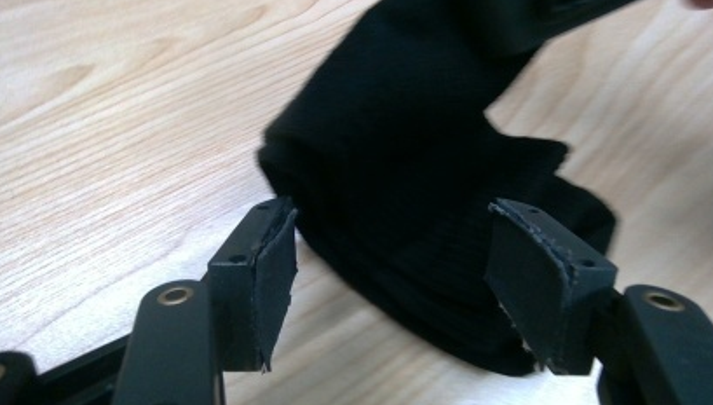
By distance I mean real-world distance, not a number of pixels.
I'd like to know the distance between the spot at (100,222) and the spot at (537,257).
That's roughly 135 mm.

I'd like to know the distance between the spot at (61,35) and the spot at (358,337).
That's roughly 182 mm.

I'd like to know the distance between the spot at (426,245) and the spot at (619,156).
That's roughly 117 mm.

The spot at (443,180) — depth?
Roughly 125 mm.

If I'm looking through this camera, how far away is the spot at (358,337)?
About 120 mm from the camera.

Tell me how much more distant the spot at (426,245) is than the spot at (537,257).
The spot at (426,245) is 41 mm farther back.

